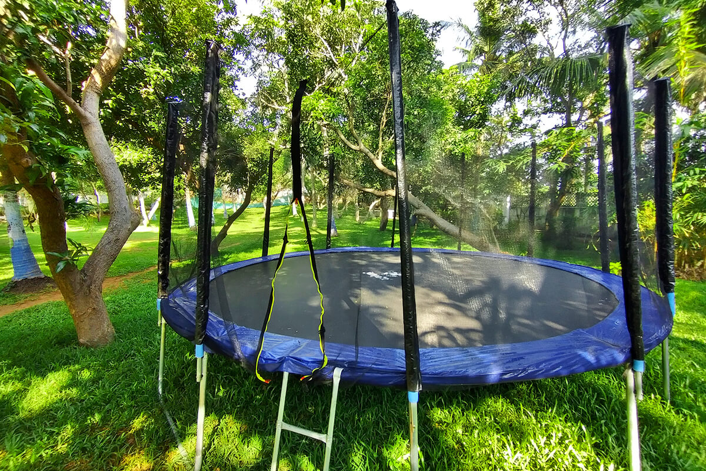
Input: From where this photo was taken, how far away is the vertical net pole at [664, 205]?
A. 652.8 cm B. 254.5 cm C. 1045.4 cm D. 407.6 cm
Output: B
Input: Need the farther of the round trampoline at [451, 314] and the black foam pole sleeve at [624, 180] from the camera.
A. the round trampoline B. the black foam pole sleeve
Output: A
